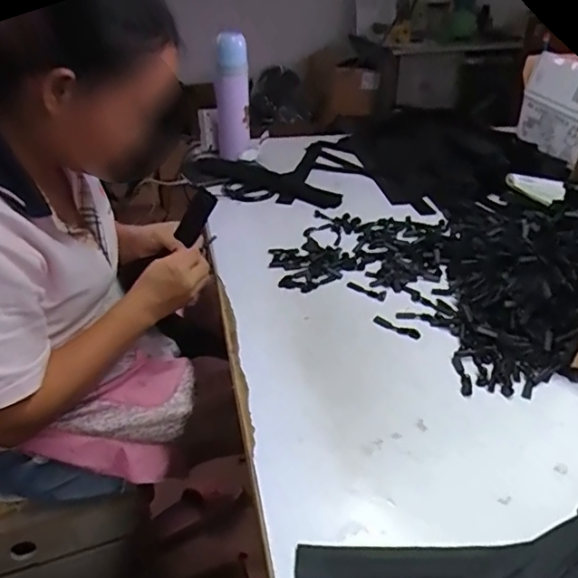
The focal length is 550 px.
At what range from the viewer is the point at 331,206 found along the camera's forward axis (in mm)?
964

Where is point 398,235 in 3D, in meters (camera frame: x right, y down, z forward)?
(0.172, -0.085, 0.865)

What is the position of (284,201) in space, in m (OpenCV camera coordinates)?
(-0.009, -0.155, 0.975)

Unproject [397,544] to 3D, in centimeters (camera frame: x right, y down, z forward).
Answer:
(8.5, 20.1, 43.1)

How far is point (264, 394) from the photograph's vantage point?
0.563 metres

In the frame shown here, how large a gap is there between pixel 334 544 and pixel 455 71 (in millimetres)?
2638

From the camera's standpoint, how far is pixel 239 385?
579 mm

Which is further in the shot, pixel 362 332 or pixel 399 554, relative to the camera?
pixel 362 332

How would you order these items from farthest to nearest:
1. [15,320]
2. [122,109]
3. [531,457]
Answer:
1. [122,109]
2. [15,320]
3. [531,457]

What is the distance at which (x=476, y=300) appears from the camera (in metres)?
0.674

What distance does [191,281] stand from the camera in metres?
0.699

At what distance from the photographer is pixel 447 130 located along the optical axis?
3.132ft

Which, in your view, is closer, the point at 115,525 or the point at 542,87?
the point at 115,525

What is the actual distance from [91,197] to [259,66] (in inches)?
72.03

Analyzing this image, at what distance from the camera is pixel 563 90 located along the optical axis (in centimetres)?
113.9

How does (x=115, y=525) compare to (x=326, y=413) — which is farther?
(x=115, y=525)

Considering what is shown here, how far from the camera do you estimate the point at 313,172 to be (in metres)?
1.102

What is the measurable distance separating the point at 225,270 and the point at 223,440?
0.234 metres

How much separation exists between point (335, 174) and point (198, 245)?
0.423m

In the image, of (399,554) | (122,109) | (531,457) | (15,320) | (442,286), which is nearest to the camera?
(399,554)

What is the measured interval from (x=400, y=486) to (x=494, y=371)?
0.620 ft

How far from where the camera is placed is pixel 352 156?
117.0 centimetres

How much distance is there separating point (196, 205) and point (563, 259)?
1.530ft
